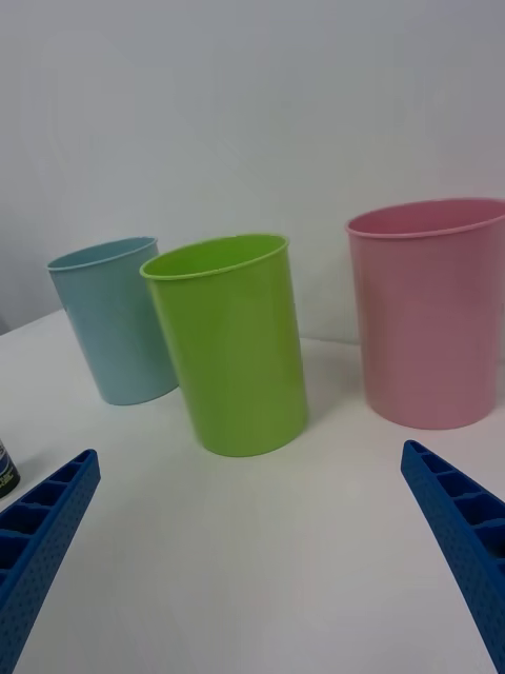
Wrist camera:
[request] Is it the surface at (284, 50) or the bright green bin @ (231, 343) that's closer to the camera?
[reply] The bright green bin @ (231, 343)
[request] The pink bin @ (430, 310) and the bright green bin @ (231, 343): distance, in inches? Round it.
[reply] 7 inches
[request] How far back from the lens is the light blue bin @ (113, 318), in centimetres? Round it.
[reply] 56 centimetres
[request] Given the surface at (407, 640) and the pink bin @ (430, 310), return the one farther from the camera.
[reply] The pink bin @ (430, 310)
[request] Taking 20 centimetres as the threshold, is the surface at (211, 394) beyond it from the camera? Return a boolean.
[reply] True
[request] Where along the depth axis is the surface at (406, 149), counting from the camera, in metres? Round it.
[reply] 0.46 metres
